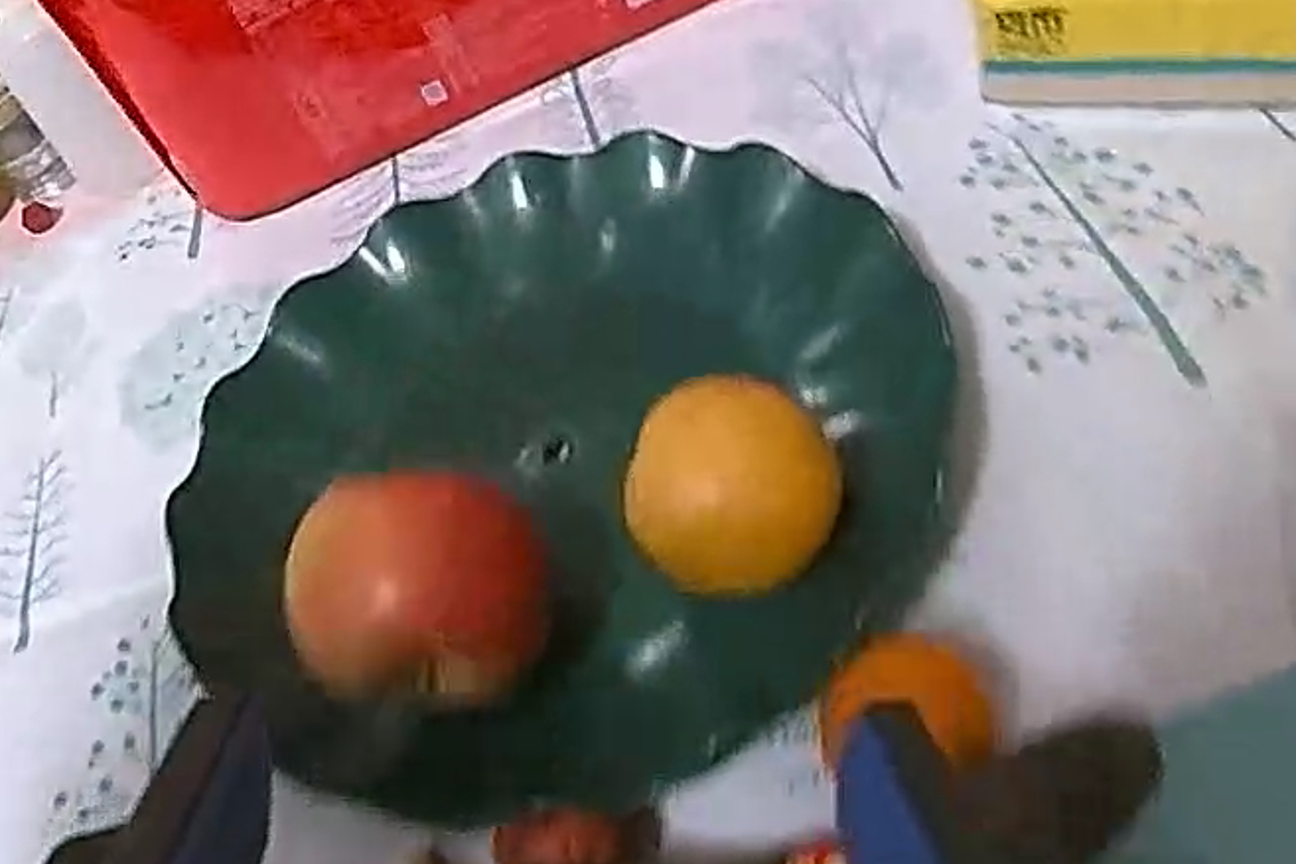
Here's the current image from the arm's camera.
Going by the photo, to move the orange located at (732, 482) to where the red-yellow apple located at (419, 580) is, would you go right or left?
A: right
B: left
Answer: B
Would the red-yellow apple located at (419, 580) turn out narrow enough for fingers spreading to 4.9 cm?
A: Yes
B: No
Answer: B
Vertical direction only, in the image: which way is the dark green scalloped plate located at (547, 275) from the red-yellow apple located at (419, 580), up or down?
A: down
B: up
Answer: B
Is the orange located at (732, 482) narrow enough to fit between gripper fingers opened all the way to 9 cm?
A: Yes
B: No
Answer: A
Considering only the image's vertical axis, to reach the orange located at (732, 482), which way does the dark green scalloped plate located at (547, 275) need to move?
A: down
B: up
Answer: A
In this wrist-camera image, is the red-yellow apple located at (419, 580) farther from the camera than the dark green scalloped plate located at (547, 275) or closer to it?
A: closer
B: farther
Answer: A
